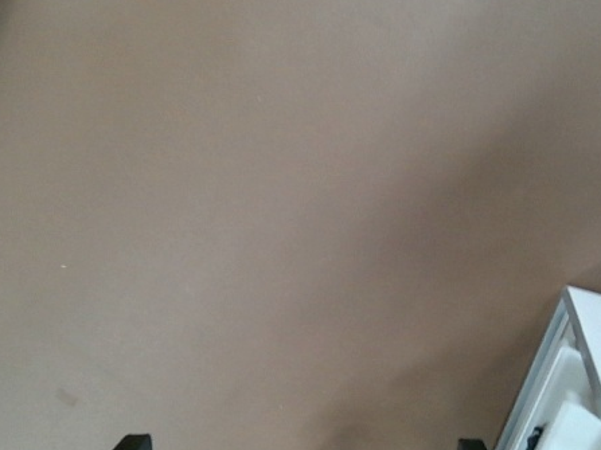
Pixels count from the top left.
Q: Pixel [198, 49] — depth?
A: 48.2cm from the camera.
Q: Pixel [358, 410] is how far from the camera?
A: I'd estimate 58.8cm.
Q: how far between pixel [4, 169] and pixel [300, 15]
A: approx 37.2cm
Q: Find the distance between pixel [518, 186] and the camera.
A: Looks like 44.4cm.
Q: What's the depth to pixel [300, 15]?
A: It's roughly 44.5cm from the lens.
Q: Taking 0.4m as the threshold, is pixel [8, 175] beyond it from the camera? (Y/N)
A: Y
